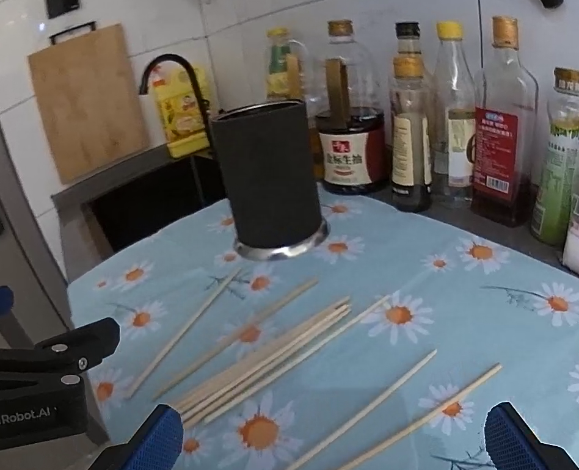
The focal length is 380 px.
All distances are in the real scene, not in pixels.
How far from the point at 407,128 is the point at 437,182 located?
0.09 m

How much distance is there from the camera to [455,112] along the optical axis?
1.321 ft

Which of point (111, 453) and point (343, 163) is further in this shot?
point (343, 163)

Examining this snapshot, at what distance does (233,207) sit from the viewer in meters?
0.44

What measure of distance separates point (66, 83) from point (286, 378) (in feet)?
2.94

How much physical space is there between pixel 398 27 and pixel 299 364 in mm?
428

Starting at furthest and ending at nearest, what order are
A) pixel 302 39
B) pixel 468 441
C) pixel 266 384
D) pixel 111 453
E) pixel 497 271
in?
pixel 302 39, pixel 497 271, pixel 266 384, pixel 468 441, pixel 111 453

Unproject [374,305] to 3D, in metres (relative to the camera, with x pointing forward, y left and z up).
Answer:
(0.325, -0.076, -0.062)

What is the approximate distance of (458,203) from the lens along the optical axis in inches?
18.23

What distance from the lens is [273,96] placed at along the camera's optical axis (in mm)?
690

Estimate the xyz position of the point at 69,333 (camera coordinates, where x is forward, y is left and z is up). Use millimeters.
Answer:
(139, 96, -38)

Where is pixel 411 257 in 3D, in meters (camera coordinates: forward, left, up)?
(0.386, -0.129, -0.022)

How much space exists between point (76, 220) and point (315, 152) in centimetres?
53.9

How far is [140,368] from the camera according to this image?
0.31 m

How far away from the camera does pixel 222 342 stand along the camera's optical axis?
32.2cm

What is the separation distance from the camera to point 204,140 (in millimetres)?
980

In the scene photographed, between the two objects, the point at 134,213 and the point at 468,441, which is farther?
the point at 134,213

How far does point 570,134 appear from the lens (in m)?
0.30

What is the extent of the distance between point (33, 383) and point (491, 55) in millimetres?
526

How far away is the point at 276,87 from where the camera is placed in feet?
2.22

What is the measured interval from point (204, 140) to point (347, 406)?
873 mm

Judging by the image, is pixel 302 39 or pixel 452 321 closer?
pixel 452 321

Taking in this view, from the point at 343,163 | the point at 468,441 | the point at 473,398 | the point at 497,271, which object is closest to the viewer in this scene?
the point at 468,441
